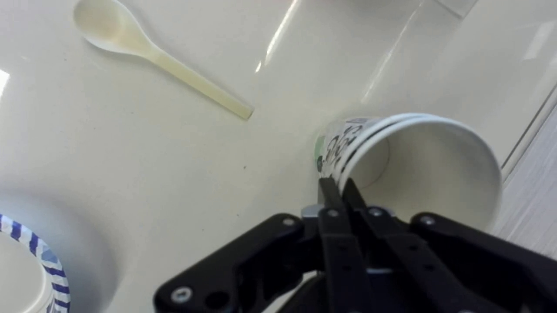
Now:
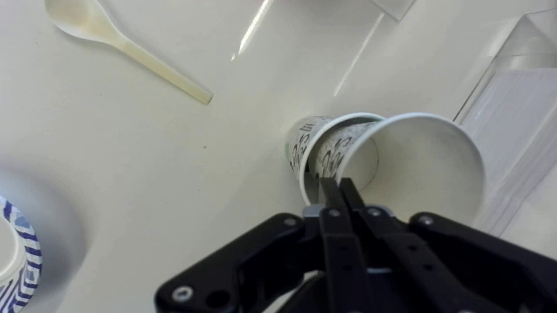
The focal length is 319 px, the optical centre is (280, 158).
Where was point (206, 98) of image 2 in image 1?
[247, 113]
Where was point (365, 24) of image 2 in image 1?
[424, 23]
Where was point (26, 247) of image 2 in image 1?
[53, 283]
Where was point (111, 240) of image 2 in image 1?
[143, 271]
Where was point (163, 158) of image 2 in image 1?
[200, 180]
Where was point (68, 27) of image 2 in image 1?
[99, 39]
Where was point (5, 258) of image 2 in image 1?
[31, 292]
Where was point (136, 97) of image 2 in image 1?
[171, 114]
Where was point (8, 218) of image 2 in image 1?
[33, 252]
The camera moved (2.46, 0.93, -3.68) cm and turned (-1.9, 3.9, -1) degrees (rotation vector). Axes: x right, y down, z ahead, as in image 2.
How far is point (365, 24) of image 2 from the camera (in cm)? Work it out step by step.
Same point in image 1: (424, 23)
Lens distortion: small
Corrected for the turn = (424, 23) rotated by (1.9, -3.9, 1) degrees = (403, 17)
Parallax in x = 403 − 365 = 38 px
Pixels from centre = 403 − 280 = 123 px
Depth = (focal length × move right − pixels from centre × move ahead) / parallax = (319 × 2.46 − 123 × (-3.68)) / 38 = (784.74 − (-452.64)) / 38 = 1237.38 / 38 = 32.6 cm
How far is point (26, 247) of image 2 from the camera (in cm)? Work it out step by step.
Same point in image 1: (53, 283)
Lens distortion: small
Corrected for the turn = (53, 283) rotated by (1.9, -3.9, 1) degrees = (20, 273)
Parallax in y = 273 − 247 = 26 px
Pixels from centre = 273 − 158 = 115 px
Depth = (focal length × move down − pixels from centre × move ahead) / parallax = (319 × 0.93 − 115 × (-3.68)) / 26 = (296.67 − (-423.2)) / 26 = 719.87 / 26 = 27.7 cm
